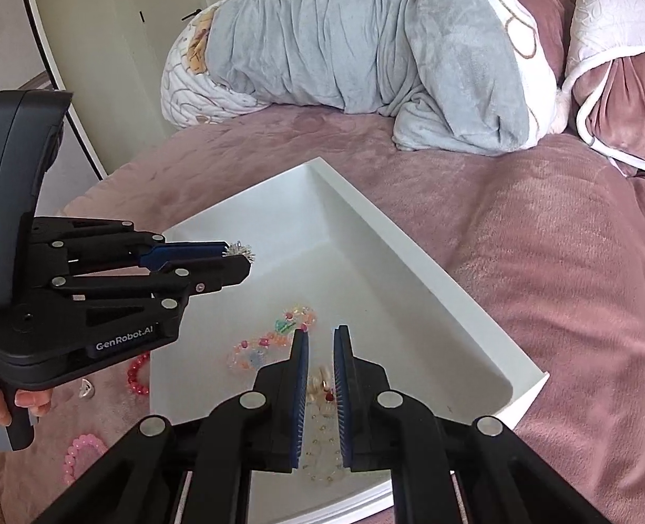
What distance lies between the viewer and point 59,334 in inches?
3.33

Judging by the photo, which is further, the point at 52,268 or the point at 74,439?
the point at 74,439

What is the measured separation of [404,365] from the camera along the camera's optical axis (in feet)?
0.779

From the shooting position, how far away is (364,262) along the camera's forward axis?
0.907ft

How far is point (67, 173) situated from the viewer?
4.414 ft

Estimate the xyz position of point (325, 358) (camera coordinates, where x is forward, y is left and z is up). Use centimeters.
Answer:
(26.5, -0.2, -8.2)

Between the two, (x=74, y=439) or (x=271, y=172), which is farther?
(x=271, y=172)

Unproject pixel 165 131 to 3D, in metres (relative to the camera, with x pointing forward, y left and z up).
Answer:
(2.335, 1.321, 1.091)

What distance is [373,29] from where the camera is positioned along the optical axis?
1.730ft

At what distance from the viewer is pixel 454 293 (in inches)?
6.03

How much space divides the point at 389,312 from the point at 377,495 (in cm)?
17.1

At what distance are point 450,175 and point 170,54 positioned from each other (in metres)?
0.907

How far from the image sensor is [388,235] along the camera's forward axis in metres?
0.201

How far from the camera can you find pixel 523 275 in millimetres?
246

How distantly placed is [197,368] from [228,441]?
0.848 ft

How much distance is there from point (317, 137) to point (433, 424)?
64.9 centimetres

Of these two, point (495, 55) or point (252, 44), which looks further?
point (252, 44)
